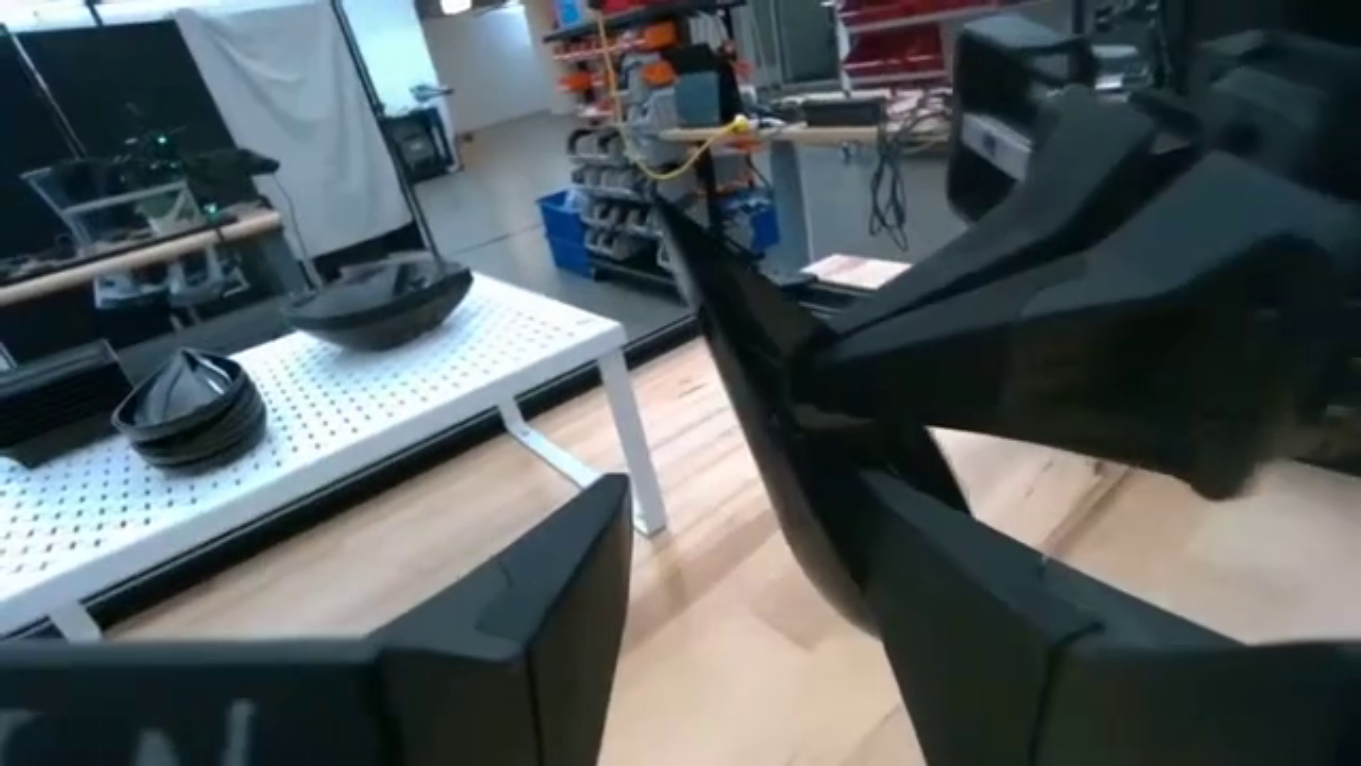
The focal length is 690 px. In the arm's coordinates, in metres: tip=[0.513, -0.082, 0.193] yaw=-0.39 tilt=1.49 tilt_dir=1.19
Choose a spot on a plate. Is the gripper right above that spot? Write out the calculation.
Plate: pixel (743, 384)
Going straight down, the gripper lands: below the image
Offset right in the image ≈ 0.000 m
Offset up in the image ≈ 0.012 m
Image right, in the arm's axes = (cos(yaw), sin(yaw)) = (cos(-0.39), sin(-0.39)) = (0.925, -0.380)
Image up, in the arm's axes = (-sin(yaw), cos(yaw)) = (0.380, 0.925)
Move = offset right · image right + offset up · image up = 0.000 · (0.925, -0.380) + 0.012 · (0.380, 0.925) = (0.005, 0.011) m
Goal = tip + move = (0.513, -0.082) + (0.005, 0.011) = (0.518, -0.071) m
Length of the move = √(0.005² + 0.011²) = 0.012 m
Lined up (within 0.02 m)? 0.012 < 0.02, so yes
